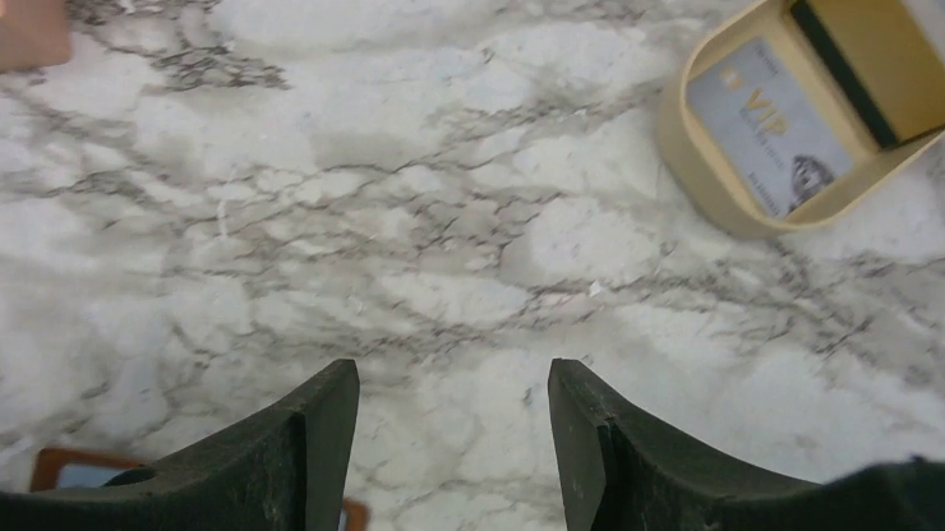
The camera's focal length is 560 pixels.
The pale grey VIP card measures five centimetres across.
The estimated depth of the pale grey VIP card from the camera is twenty-nine centimetres.
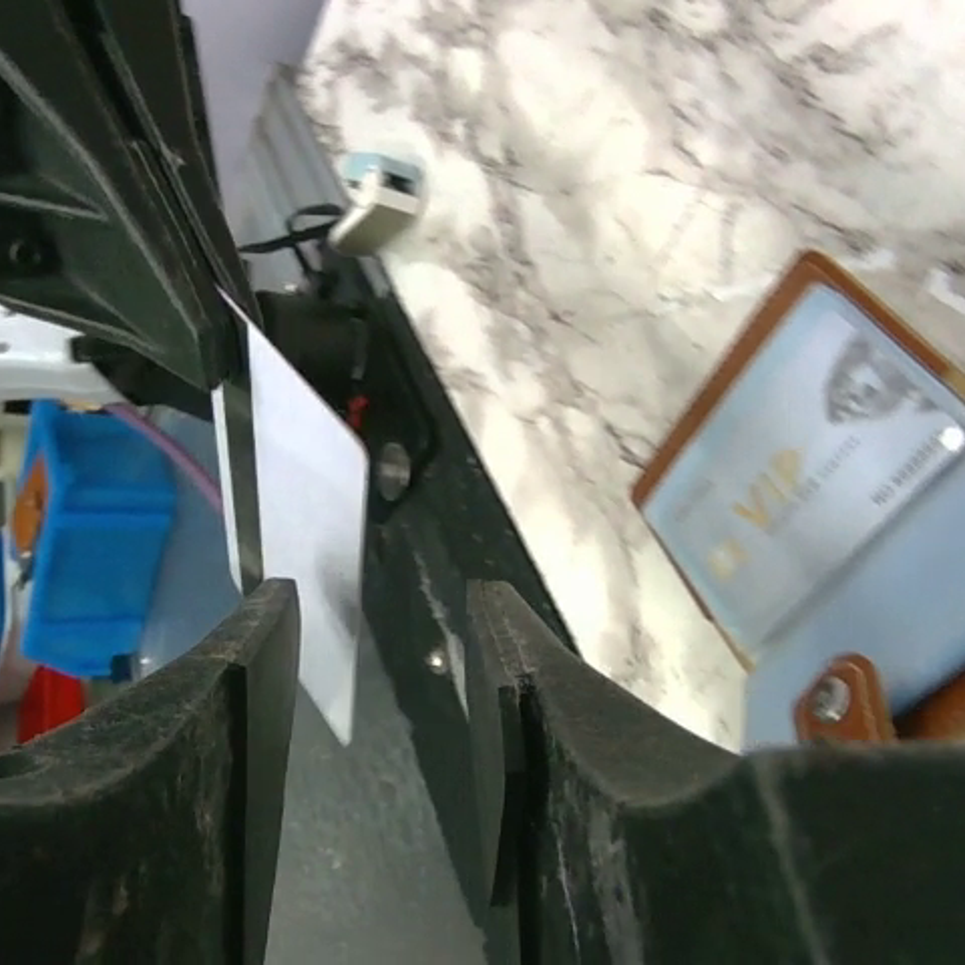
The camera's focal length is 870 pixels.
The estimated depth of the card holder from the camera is twenty-three centimetres.
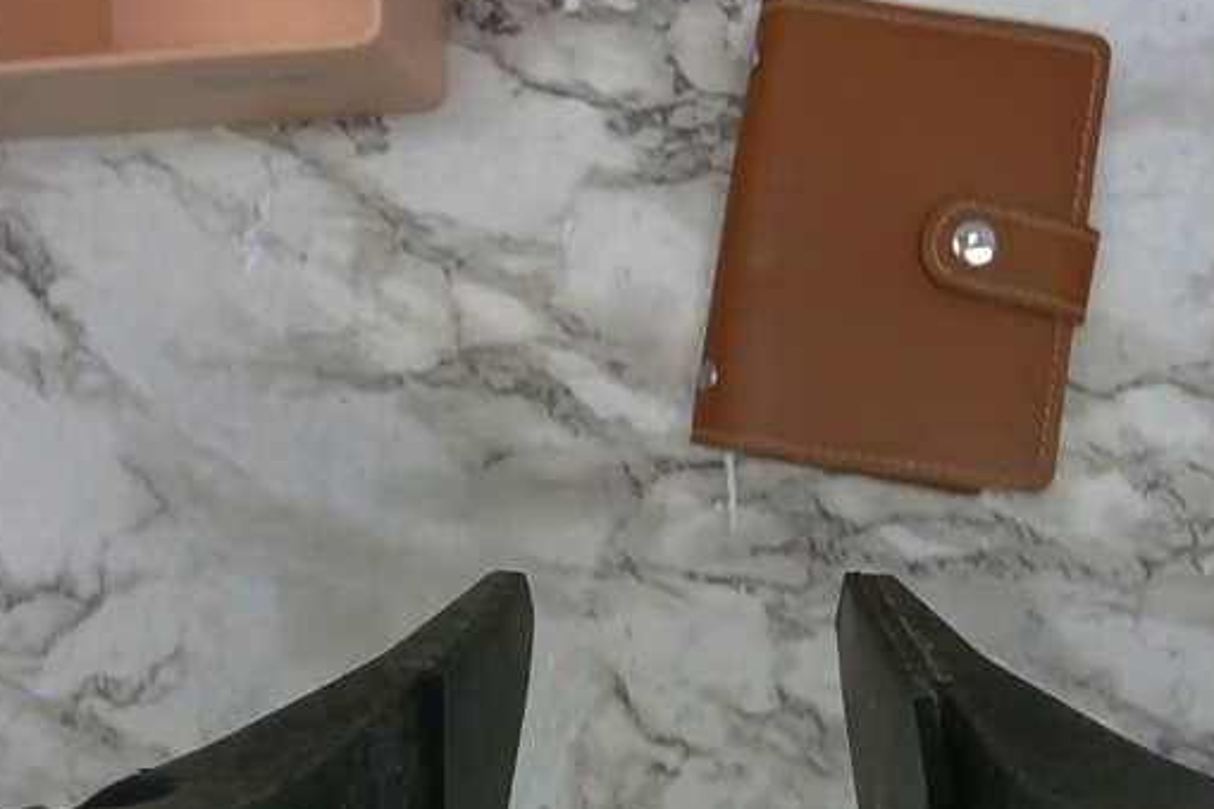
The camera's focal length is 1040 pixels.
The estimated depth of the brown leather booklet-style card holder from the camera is twenty-three centimetres.
